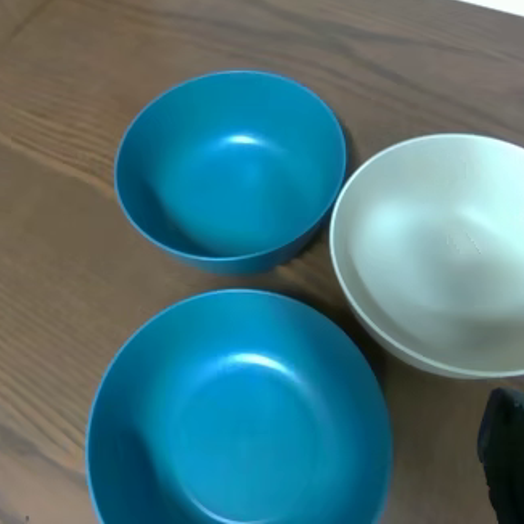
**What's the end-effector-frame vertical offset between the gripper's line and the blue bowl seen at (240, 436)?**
Down by 7.7 in

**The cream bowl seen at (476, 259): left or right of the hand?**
Right

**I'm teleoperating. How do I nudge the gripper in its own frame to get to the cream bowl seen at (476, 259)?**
Right by 7.4 in, down by 4.4 in, forward by 10.4 in

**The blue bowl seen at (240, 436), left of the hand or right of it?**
Right

